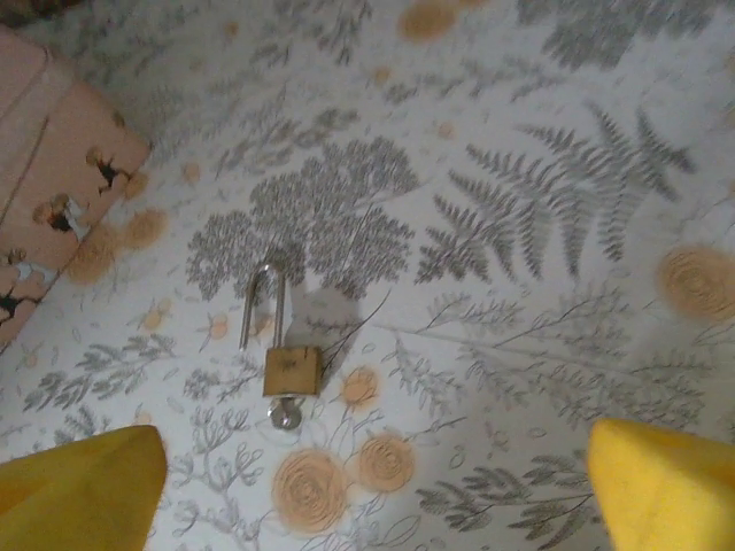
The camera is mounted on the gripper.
The range offset of pixel column 501, row 224 beyond pixel column 373, row 505 is 3 cm.
The range offset of pixel column 288, row 137 beyond the small brass padlock at column 293, row 367 is 7 cm.
The range offset of pixel column 364, row 25 beyond pixel column 60, row 107 is 6 cm.
Pixel column 2, row 341 appears at a camera distance of 29 cm.
Pixel column 277, row 245 appears at a camera distance of 28 cm.
Pixel column 501, row 224 and the small brass padlock at column 293, row 367 sit about 14 cm from each other.
